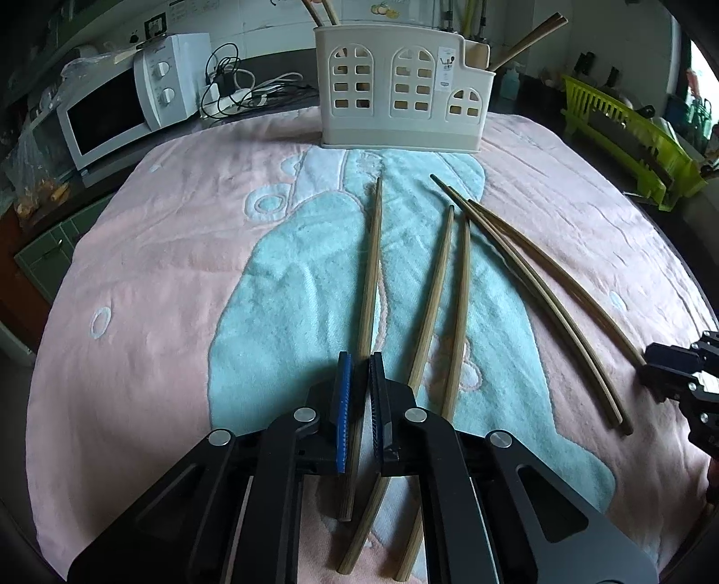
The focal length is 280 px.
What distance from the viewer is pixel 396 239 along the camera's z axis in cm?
18.4

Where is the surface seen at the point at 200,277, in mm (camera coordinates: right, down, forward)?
(-106, -9, 161)

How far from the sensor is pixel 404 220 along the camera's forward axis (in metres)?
0.20

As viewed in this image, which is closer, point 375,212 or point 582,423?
point 582,423

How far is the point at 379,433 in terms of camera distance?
0.07 meters

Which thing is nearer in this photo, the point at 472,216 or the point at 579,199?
the point at 472,216

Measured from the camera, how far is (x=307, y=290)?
156 mm

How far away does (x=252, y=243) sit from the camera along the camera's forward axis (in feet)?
0.59

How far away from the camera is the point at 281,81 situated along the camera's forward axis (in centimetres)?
66.1

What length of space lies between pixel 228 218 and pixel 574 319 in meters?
0.27

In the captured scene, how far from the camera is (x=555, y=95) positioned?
59.3 centimetres

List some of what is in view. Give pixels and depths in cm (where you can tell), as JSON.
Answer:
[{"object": "white microwave", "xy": [122, 112]}, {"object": "cream utensil holder", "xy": [400, 90], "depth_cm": 22.8}, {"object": "green dish rack", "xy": [629, 135]}]

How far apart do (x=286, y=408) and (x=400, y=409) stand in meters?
0.06

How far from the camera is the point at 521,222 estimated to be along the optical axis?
0.664 feet

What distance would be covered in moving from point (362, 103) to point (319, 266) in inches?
7.69

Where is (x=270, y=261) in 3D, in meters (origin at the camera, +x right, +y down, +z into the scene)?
(-0.058, -0.019, 0.169)

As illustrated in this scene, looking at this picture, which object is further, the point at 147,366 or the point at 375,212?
the point at 375,212

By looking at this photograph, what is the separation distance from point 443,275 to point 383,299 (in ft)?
0.13
